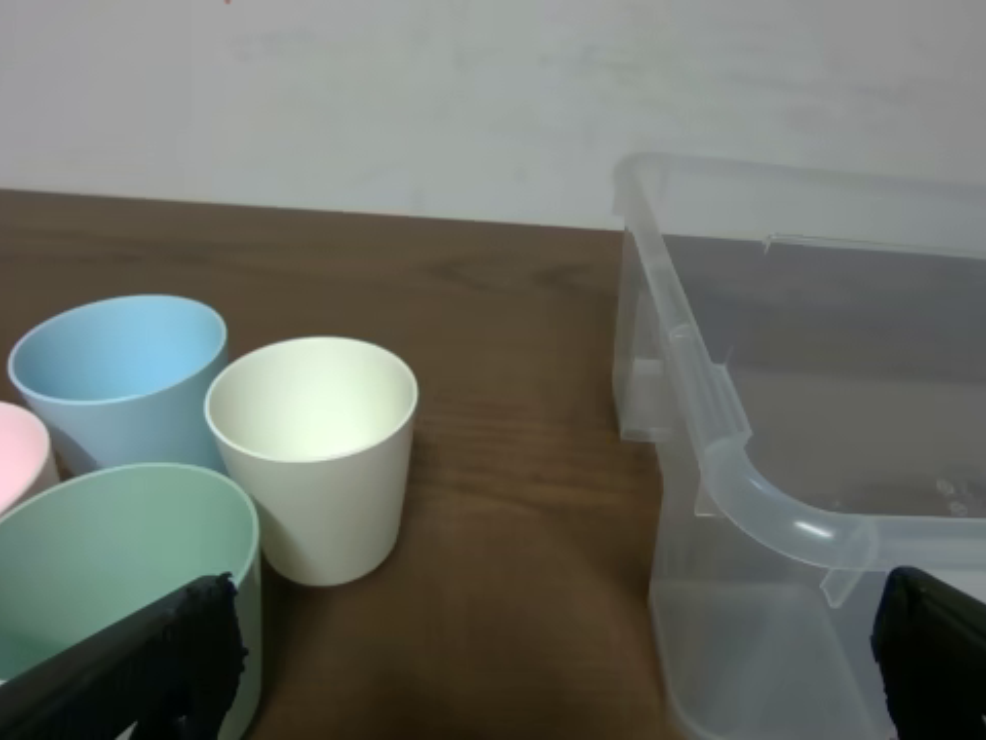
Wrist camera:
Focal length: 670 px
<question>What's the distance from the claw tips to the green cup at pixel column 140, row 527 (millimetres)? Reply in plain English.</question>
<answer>Measured at the fingertips, my distance to the green cup at pixel column 140, row 527 is 185 mm.</answer>
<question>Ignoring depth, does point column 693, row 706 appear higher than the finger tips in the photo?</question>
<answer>No.</answer>
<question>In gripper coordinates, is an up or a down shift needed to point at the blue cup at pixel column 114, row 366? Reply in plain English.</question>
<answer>For pointing at the blue cup at pixel column 114, row 366, the required vertical shift in the gripper frame is down.</answer>
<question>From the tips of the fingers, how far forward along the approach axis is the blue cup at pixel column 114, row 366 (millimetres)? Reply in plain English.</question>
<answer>For the fingertips to be even with the blue cup at pixel column 114, row 366, the arm must advance 195 mm.</answer>
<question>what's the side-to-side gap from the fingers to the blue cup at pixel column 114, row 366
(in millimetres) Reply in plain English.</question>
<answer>The horizontal offset in the image from the tool tip to the blue cup at pixel column 114, row 366 is 192 mm to the left.</answer>
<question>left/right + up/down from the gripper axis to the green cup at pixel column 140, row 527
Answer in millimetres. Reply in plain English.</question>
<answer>The alignment correction needed for the green cup at pixel column 140, row 527 in the gripper frame is 134 mm to the left and 72 mm down.</answer>
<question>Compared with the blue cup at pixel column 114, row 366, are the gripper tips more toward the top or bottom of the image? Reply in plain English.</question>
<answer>The gripper tips are nearer the bottom of the image than the blue cup at pixel column 114, row 366.</answer>
